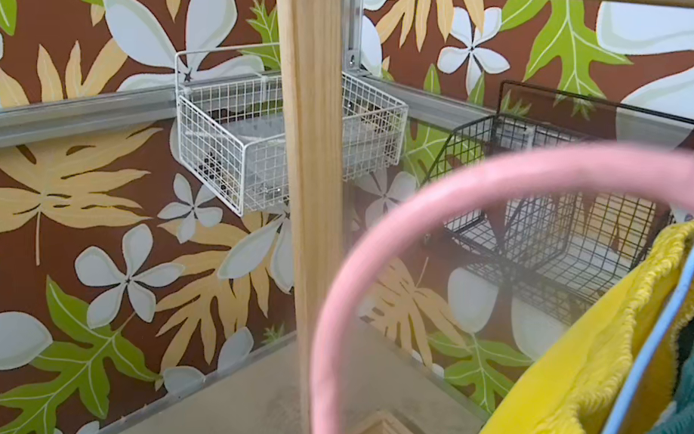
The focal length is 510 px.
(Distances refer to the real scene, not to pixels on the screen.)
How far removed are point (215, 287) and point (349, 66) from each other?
0.38 meters

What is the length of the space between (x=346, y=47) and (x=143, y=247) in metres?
0.40

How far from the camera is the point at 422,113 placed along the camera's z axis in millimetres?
687

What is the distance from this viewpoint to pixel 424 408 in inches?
29.60

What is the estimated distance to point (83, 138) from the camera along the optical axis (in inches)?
22.75

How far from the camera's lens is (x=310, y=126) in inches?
15.54

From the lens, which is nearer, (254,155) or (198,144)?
(254,155)

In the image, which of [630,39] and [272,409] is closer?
[630,39]

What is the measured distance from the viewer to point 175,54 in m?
0.61

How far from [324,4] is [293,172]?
116 mm

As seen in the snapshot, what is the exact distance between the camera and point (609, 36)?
522mm

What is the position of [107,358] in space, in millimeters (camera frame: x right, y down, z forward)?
(-340, 188, 693)

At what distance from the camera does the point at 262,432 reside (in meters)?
0.68

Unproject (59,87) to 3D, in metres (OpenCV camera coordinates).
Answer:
(-0.312, -0.129, 0.544)

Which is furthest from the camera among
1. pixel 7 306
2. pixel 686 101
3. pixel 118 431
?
pixel 118 431

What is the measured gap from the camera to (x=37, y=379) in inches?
24.86

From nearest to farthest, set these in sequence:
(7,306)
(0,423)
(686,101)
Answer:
(686,101) → (7,306) → (0,423)

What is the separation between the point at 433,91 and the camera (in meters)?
0.70

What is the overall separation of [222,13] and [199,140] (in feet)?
0.52

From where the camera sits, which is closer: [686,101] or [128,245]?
[686,101]

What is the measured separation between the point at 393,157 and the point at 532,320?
273 mm

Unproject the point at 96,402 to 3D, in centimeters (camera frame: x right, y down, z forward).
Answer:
(-36.4, 25.1, 70.3)

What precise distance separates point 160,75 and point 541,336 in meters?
0.57
